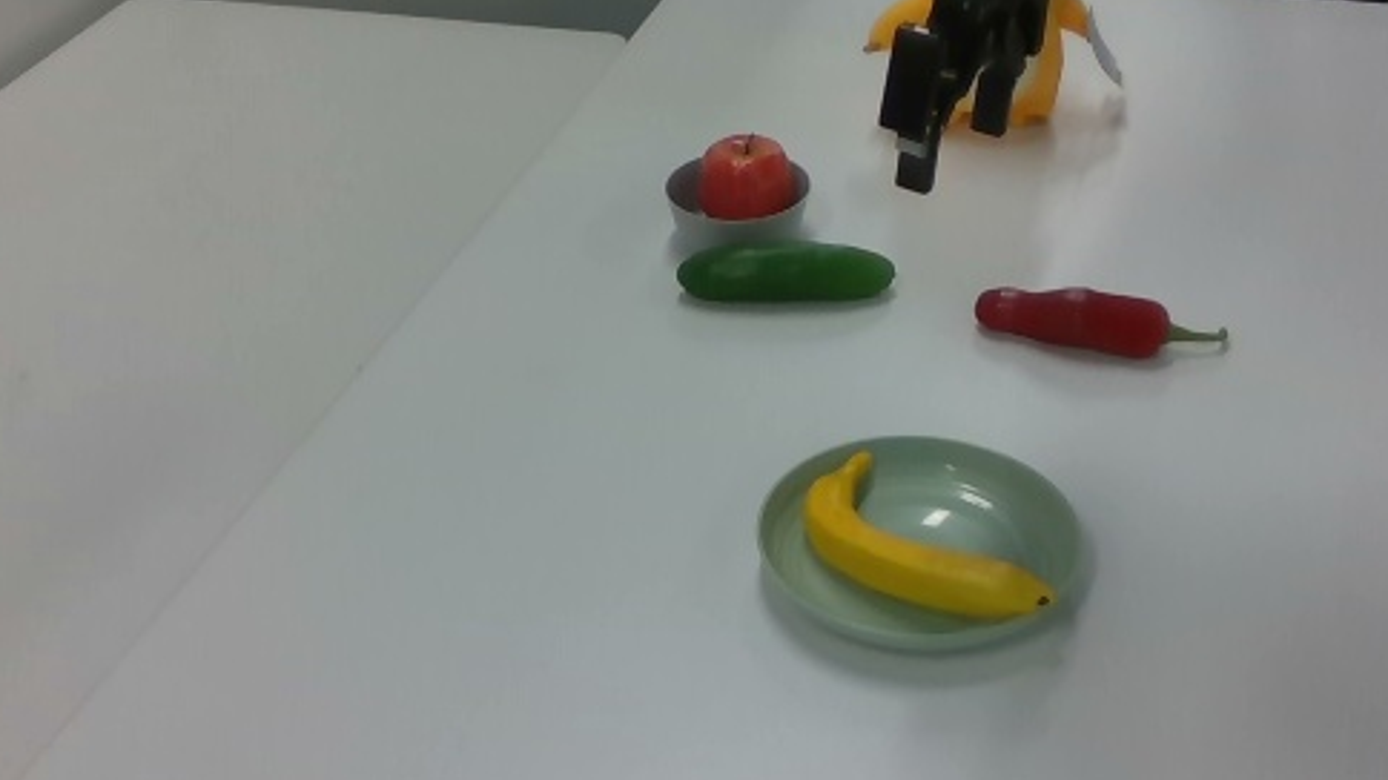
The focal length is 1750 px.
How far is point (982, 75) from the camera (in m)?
1.063
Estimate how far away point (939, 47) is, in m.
0.946
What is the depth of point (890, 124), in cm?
97.9
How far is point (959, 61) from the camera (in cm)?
98.3
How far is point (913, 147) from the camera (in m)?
1.001
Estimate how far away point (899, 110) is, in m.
0.980
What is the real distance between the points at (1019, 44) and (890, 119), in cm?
10.9
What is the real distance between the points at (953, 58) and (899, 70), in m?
0.039
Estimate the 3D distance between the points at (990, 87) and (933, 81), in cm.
12.0
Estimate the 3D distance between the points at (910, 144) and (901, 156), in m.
0.009
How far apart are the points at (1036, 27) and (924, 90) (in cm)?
13.6
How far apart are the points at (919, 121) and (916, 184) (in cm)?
5.3
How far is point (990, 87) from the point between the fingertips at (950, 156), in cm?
5.2
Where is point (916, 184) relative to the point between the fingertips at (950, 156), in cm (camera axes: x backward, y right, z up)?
4.2, -2.8, -2.3
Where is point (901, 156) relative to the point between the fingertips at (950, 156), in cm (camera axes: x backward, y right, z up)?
4.7, -3.7, -0.7
